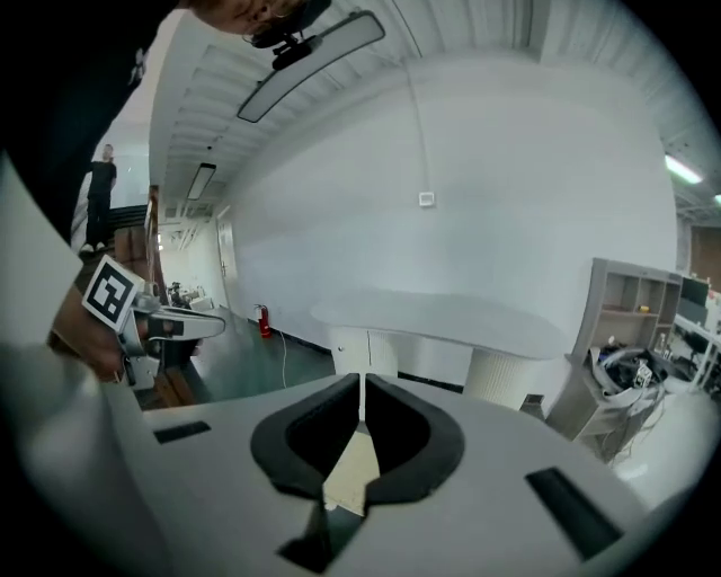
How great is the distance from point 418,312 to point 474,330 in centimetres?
25.0

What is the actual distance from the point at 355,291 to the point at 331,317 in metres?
0.521

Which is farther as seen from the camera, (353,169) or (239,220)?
(239,220)

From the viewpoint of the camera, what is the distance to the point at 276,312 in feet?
6.377

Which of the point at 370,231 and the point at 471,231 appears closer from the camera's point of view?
the point at 471,231

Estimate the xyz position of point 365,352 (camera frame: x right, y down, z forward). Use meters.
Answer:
(0.016, 0.302, 0.763)

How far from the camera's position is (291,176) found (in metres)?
1.357

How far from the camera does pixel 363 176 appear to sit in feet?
3.321

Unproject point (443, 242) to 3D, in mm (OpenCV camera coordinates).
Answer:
(442, -243, 860)

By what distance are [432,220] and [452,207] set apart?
0.127m

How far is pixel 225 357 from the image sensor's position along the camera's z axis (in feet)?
5.216

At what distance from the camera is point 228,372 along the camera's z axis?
135.9 centimetres

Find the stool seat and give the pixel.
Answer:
(352, 468)

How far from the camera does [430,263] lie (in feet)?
3.014

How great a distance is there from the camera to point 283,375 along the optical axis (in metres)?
1.352

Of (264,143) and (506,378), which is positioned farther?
(264,143)

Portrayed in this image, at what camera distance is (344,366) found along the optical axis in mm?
813

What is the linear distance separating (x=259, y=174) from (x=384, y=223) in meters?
1.779
